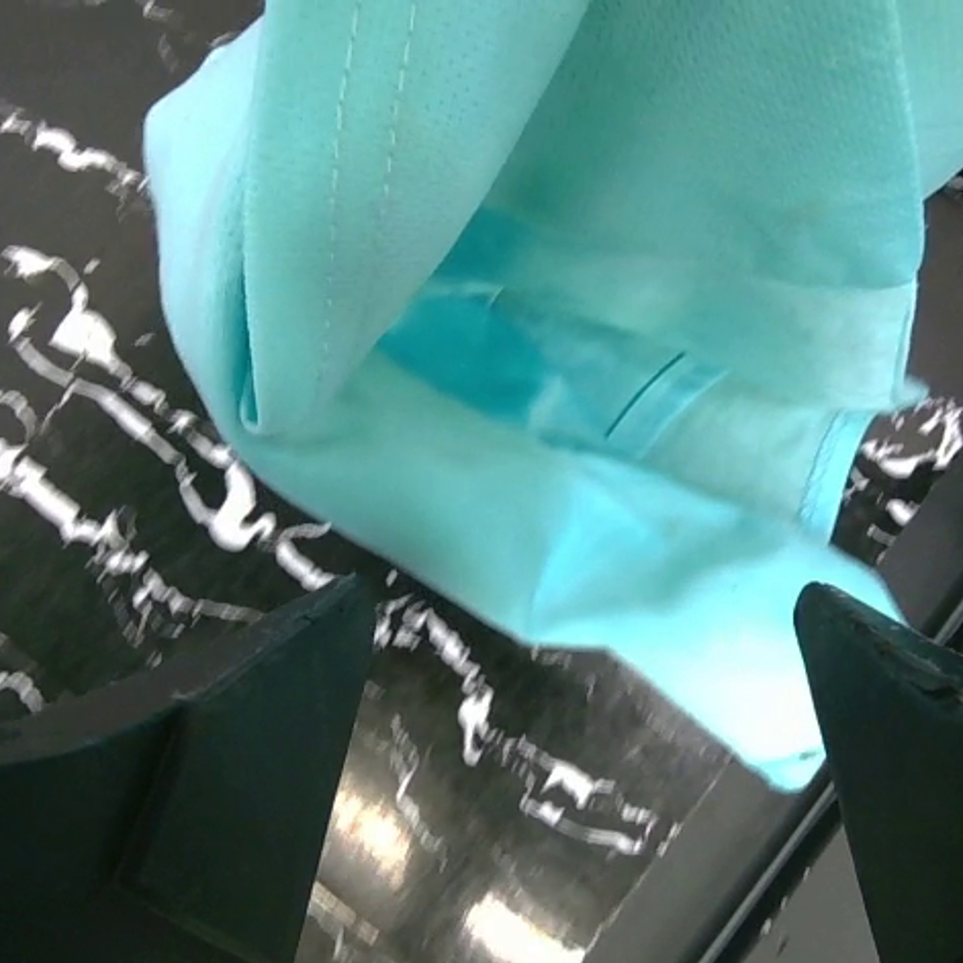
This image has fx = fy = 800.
After a 4 inches push forward along its pointing axis, is the end effector still shy of the cloth at (526, 328)? Write 1 for yes and 0 for no.
Answer: 1
Is the target, the cloth at (526, 328), left or right of where the fingers are? Tell me briefly.
Answer: Left for the cloth at (526, 328).
